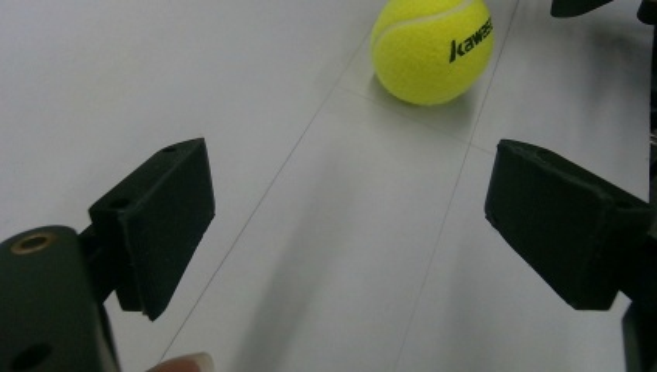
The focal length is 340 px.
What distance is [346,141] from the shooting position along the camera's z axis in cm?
19.8

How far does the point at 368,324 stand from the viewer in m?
0.153

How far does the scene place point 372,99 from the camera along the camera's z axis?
215mm

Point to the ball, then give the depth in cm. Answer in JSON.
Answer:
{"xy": [433, 48], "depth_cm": 16.5}

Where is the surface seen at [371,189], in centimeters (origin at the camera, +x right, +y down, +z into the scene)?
(2.3, 0.2, 18.5)

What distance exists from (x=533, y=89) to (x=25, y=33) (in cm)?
33.7

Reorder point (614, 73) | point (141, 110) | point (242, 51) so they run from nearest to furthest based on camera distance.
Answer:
point (141, 110)
point (242, 51)
point (614, 73)

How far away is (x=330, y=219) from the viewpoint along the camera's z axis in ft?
0.573

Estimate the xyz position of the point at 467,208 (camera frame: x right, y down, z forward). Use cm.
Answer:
(7.7, 1.2, 18.6)

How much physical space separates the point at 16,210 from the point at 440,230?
8.26 inches

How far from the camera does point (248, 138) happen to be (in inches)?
7.56

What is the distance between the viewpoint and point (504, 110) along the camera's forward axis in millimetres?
222

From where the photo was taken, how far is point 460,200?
18.7 centimetres

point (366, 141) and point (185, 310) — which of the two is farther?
point (366, 141)

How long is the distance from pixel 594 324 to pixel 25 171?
29.3cm

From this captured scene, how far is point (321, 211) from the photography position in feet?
0.578

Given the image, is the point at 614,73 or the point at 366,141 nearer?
the point at 366,141
